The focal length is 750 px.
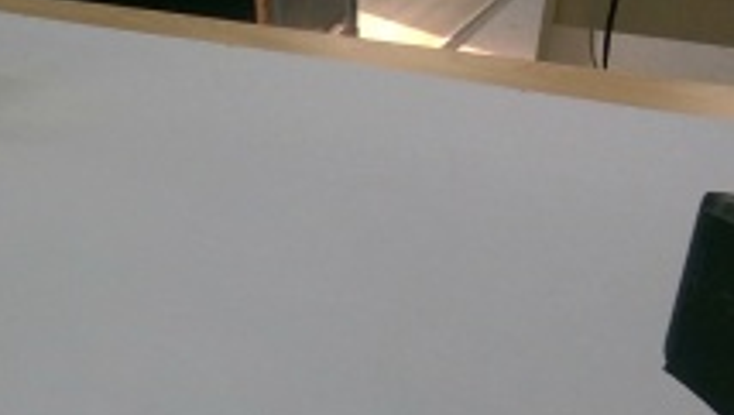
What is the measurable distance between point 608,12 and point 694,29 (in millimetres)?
161

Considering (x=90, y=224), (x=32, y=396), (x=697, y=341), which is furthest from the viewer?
(x=90, y=224)

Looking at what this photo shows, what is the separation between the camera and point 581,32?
161.0cm

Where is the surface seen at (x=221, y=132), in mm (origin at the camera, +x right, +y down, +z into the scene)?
(-81, -41, 405)

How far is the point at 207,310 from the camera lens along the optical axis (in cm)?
27.6

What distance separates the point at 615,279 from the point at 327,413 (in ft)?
0.42

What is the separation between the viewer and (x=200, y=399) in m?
0.24

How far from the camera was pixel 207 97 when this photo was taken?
44.4 centimetres

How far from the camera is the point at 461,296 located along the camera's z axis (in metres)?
0.29

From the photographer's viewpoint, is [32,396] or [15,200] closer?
[32,396]

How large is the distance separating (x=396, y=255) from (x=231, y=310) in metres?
0.07

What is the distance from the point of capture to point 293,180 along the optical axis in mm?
359

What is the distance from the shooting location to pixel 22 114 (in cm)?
42.5

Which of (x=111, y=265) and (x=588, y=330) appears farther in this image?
(x=111, y=265)

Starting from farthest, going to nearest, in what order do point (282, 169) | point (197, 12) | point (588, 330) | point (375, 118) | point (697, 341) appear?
point (197, 12) → point (375, 118) → point (282, 169) → point (588, 330) → point (697, 341)

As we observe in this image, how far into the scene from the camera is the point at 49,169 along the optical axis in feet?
1.20

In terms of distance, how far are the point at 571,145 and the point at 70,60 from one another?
334mm

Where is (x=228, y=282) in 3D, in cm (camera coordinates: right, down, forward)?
(-5.5, 3.0, 29.0)

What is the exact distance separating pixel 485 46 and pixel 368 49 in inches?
79.01

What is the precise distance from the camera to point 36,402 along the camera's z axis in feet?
0.76

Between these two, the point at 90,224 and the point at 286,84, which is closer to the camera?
the point at 90,224

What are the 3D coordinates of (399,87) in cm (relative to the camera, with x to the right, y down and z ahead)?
(1.8, -7.1, 45.6)

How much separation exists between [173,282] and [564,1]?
146.5 centimetres
